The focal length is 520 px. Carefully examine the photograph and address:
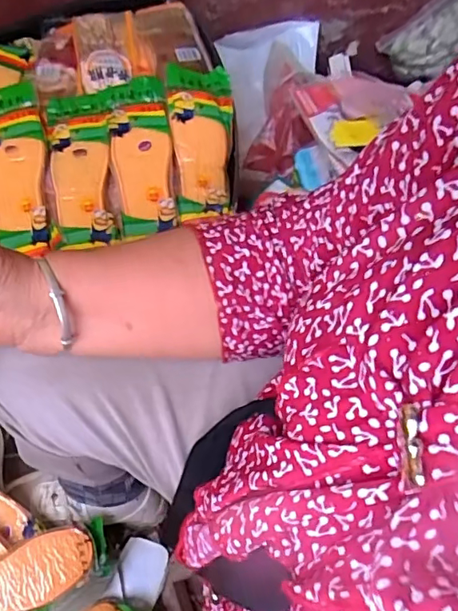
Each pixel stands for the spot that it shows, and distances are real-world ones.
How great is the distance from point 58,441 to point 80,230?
10.45 inches

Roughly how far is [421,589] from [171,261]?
23.2 centimetres

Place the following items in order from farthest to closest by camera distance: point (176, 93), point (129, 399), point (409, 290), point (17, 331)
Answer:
point (176, 93)
point (129, 399)
point (17, 331)
point (409, 290)

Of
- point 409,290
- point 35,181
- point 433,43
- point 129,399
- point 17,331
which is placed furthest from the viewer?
point 433,43

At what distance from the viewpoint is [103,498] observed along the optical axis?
61.4 centimetres

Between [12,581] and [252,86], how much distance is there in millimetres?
941

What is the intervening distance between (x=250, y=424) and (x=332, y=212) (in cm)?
13.8

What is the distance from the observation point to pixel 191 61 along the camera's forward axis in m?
0.734

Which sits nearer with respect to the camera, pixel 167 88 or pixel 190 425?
pixel 190 425

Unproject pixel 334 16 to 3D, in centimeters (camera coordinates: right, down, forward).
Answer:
(20.9, -60.8, 121.0)

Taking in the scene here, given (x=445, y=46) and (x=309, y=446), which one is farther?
(x=445, y=46)

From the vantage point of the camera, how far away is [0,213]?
0.604 m

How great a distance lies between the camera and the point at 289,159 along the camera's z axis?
3.120 feet

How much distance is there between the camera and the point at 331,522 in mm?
221

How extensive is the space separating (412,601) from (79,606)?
59.2 centimetres

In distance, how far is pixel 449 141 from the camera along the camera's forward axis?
0.818 feet

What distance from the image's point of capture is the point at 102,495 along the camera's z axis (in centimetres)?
61.1

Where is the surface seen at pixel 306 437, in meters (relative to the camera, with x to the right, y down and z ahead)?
(0.033, 0.060, 0.238)

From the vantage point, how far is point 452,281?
205 mm

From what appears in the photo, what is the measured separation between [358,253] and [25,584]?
549 millimetres

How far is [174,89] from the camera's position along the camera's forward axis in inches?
27.03

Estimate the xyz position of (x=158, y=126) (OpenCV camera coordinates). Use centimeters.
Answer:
(-9.2, -21.9, 65.6)

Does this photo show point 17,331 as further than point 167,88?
No
